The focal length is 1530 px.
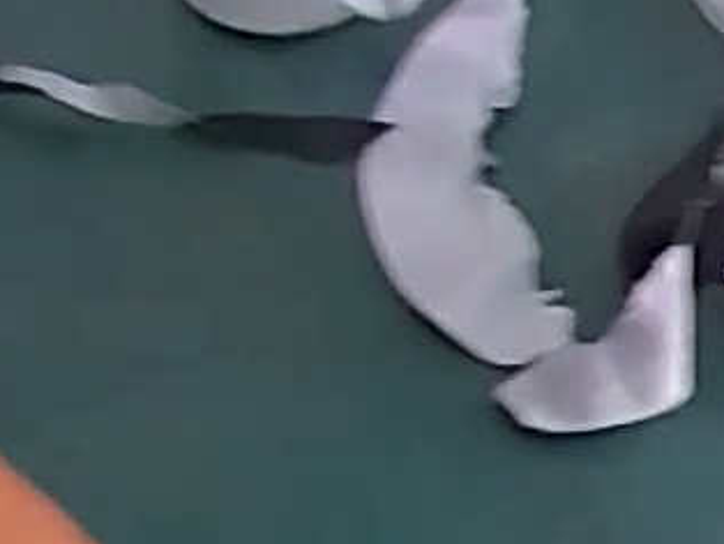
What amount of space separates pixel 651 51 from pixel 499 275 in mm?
107

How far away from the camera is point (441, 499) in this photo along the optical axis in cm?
42.7

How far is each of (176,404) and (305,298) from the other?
49 mm

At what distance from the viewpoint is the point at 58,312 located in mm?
484

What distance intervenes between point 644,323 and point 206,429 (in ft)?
0.445

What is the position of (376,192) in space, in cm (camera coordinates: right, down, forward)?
(0.5, -2.5, 47.5)

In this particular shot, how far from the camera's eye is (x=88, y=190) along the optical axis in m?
0.502

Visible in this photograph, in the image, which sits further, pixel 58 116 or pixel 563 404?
pixel 58 116

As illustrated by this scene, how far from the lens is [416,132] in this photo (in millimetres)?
485

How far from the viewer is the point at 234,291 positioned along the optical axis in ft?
1.568

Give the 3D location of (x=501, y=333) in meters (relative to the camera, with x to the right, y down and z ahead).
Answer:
(0.040, 0.018, 0.443)

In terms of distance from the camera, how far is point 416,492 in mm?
431

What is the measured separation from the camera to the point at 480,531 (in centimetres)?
41.7

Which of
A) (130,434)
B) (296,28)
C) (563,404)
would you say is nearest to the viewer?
(563,404)

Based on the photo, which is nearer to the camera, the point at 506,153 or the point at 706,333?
the point at 706,333

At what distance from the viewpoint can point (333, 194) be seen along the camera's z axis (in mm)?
480

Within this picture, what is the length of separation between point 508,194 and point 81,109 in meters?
0.141

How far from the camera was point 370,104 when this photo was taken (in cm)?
49.3

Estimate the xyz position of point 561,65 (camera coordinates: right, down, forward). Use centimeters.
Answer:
(6.6, -6.9, 50.4)

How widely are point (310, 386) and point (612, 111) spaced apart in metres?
0.129

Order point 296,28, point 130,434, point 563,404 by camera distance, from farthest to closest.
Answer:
point 296,28 → point 130,434 → point 563,404

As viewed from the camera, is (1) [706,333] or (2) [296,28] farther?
(2) [296,28]
